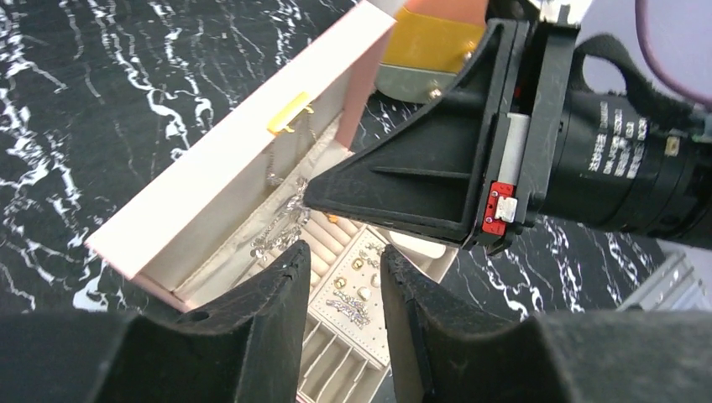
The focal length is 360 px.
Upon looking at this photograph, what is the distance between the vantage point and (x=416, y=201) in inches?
6.50

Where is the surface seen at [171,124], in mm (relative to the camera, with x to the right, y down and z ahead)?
(-207, -94, 420)

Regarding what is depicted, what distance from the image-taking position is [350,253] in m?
0.374

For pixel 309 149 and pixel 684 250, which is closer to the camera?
pixel 309 149

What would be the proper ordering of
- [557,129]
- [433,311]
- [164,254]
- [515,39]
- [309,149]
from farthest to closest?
1. [309,149]
2. [164,254]
3. [515,39]
4. [557,129]
5. [433,311]

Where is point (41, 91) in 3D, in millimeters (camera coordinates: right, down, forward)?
(-327, -120, 381)

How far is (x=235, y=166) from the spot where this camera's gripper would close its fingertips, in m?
0.074

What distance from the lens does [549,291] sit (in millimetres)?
558

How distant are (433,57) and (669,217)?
34.4cm

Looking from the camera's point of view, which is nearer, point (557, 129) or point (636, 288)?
point (557, 129)

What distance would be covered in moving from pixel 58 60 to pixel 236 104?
0.628 feet

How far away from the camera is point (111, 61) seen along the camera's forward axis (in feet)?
1.362

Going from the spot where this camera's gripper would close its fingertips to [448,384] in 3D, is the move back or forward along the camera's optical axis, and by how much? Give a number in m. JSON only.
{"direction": "back", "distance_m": 0.096}

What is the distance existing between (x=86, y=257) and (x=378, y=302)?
0.294 meters

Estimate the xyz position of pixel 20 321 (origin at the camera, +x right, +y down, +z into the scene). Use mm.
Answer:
(-30, 11, 33)

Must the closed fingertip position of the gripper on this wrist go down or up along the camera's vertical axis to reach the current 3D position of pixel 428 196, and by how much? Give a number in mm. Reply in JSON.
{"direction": "up", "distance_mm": 21}

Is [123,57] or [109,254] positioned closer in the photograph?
[109,254]

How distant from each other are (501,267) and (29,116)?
0.609m

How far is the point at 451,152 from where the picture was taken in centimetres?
16.6

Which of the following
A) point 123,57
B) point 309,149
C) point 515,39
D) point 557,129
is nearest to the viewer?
point 557,129

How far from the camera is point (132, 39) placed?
43.1 cm

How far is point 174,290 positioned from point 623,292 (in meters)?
0.702

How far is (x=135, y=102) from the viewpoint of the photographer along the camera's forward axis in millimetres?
412

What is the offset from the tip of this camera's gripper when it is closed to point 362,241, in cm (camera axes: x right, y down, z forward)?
(1.6, 2.0, 23.3)

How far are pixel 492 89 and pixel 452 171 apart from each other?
38 mm

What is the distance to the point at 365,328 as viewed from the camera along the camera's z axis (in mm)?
356

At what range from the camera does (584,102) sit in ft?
0.475
